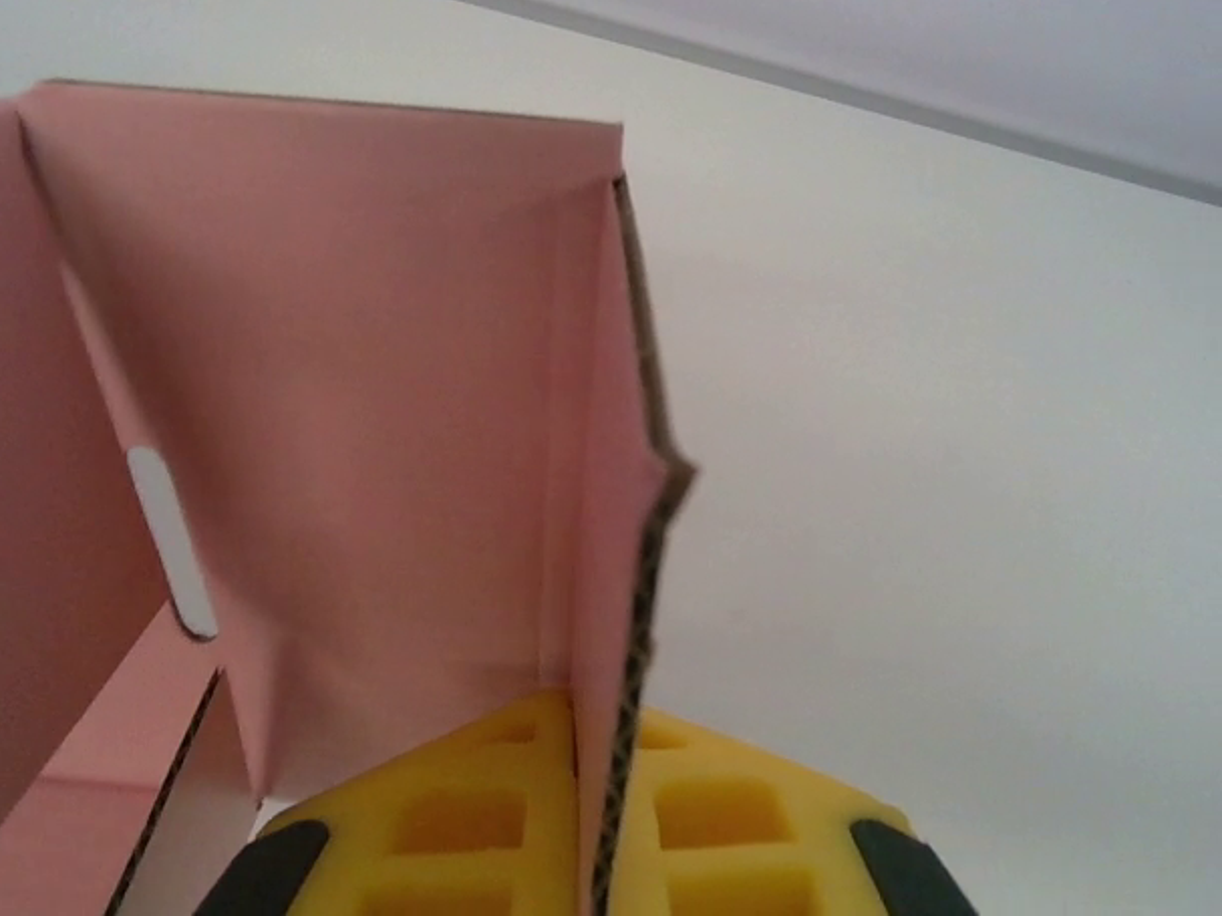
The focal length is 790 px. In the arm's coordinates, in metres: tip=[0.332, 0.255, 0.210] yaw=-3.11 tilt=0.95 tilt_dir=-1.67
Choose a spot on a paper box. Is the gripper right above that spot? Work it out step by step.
Paper box: pixel (149, 260)
Going straight down, the gripper lands at: (491, 806)
Error right in the image ≈ -0.064 m
Error up in the image ≈ 0.063 m
Image right, in the arm's axes = (cos(yaw), sin(yaw)) = (cos(-3.11), sin(-3.11)) = (-1.000, -0.032)
Image up, in the arm's axes = (-sin(yaw), cos(yaw)) = (0.032, -1.000)
Move = error right × image right + error up × image up = -0.064 × (-1.000, -0.032) + 0.063 × (0.032, -1.000) = (0.066, -0.061) m
Target = tip + move = (0.332, 0.255) + (0.066, -0.061) = (0.398, 0.194) m
Distance to move = √(0.066² + (-0.061)²) = 0.090 m
Lined up (within 0.02 m)? 0.090 ≥ 0.02, so no
